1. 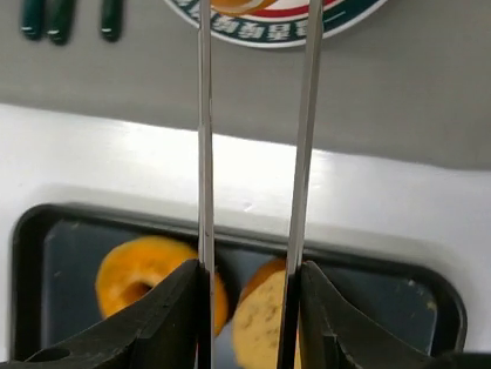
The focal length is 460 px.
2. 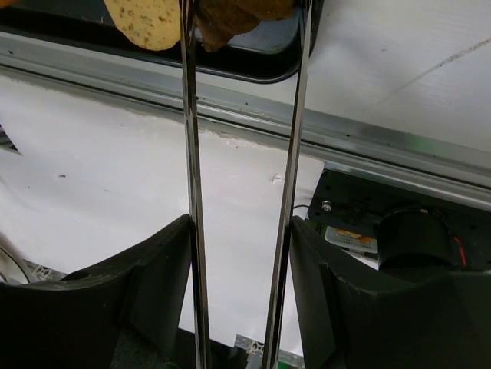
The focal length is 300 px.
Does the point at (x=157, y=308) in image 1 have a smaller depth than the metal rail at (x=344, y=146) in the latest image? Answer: yes
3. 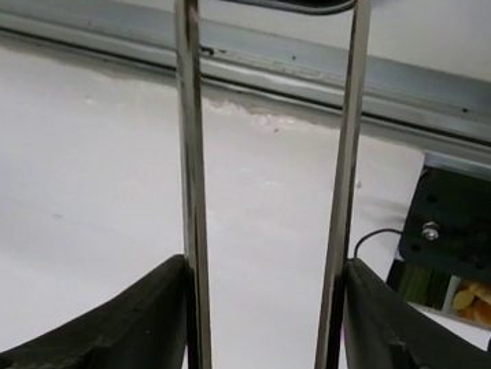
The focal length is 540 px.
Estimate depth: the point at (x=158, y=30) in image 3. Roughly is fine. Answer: 339 mm
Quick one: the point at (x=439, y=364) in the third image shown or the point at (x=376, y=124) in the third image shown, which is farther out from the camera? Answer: the point at (x=376, y=124) in the third image shown
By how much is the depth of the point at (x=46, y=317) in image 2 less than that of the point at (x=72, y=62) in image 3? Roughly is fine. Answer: 310 mm
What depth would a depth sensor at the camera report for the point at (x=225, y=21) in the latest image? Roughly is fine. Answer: 305 mm
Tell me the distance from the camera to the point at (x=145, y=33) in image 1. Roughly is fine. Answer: 337 mm
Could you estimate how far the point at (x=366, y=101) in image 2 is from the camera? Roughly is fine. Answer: 244 mm
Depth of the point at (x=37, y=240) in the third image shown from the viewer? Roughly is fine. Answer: 497 mm
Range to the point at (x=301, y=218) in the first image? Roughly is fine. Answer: 314 mm
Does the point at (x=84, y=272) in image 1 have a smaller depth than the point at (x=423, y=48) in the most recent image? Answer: no
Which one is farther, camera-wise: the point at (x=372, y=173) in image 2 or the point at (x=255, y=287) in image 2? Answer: the point at (x=255, y=287) in image 2
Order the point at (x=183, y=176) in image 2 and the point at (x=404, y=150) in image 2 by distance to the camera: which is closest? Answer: the point at (x=404, y=150) in image 2
